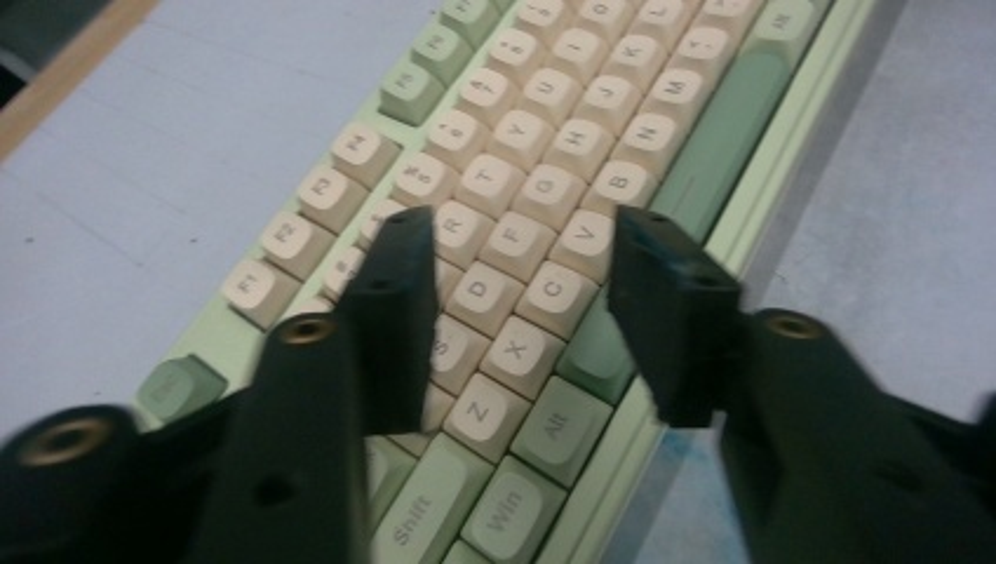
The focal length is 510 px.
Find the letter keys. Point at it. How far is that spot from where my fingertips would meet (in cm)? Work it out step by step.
Where the fingertips would meet: at (521, 260), depth ≈ 10.8 cm
Letter keys: at (517, 236), depth ≈ 14.7 cm
Ahead = object depth - fingertip depth = 14.7 - 10.8 = 3.9 cm
Right of the fingertips ≈ 0.1 cm
Down from the fingertips ≈ -0.9 cm
Straight-line distance = √(ahead² + right² + down²) = √(3.9² + 0.1² + (-0.9)²) = 4.0 cm
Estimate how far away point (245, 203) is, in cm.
22.7
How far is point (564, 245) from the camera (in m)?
0.143
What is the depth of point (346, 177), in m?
0.165
